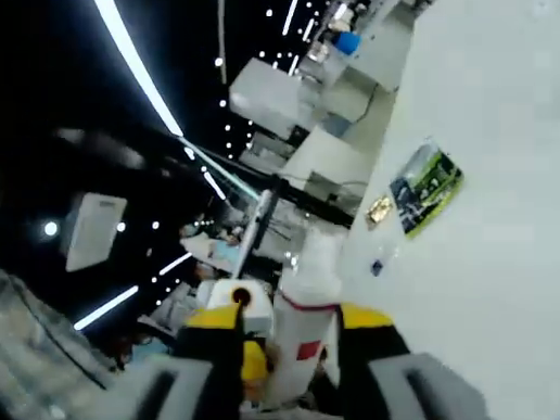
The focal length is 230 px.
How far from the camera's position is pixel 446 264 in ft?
0.621

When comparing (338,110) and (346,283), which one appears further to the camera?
(338,110)

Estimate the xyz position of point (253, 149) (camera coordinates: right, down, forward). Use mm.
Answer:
(-662, -1492, 5441)

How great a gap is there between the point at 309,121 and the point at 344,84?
3.852 ft

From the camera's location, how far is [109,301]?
3.186 metres

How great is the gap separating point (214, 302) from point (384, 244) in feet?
0.830

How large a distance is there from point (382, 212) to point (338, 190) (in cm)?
167.6

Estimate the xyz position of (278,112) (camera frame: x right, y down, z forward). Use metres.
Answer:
(-0.045, -1.891, 4.126)

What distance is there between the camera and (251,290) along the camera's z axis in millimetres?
250

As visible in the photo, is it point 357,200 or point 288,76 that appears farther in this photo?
point 288,76

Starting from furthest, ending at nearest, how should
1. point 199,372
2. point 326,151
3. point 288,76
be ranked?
point 288,76 > point 326,151 > point 199,372

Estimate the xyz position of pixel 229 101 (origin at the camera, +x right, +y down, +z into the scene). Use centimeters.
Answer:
(-113.2, -237.7, 452.1)

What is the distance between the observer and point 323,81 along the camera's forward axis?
3.231 metres

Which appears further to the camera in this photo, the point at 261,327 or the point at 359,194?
the point at 359,194

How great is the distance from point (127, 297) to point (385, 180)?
5211 millimetres

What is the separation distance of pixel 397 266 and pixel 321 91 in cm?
380.5

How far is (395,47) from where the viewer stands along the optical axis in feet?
5.714

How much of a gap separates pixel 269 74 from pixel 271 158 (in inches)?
81.08

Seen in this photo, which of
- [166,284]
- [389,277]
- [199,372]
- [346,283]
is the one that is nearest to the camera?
[199,372]

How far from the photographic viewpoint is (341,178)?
6.275 ft

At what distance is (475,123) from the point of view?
0.206m

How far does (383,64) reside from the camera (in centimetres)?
204.5

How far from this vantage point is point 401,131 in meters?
0.420
